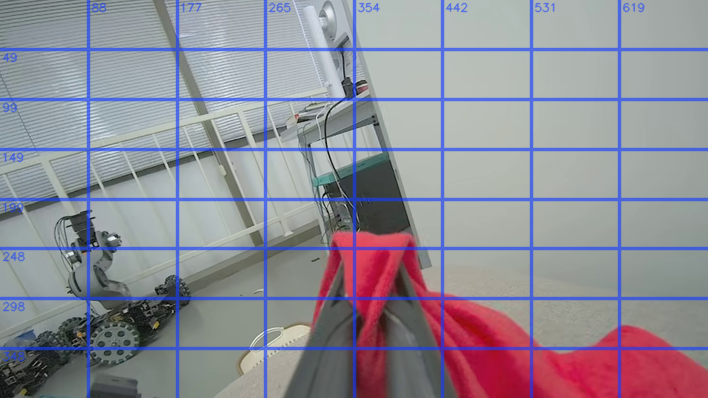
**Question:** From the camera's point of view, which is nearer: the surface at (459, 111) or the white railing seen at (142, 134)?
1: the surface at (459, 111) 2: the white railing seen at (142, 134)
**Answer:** 1

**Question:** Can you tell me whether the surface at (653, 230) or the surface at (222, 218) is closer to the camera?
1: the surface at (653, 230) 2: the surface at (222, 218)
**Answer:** 1

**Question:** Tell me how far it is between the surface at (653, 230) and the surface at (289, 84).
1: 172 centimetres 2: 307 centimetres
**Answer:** 1

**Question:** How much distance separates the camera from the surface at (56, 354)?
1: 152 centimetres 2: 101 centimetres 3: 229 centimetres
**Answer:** 1

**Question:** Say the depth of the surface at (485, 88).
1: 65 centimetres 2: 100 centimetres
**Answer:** 1

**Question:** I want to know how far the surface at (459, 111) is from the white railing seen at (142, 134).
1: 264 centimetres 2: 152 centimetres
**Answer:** 2

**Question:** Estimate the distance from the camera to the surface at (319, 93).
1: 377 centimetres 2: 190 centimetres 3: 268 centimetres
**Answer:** 2

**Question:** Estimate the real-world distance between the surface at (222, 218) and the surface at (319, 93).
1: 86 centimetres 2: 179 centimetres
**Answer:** 1

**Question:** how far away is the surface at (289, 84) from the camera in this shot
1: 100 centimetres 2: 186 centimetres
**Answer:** 2

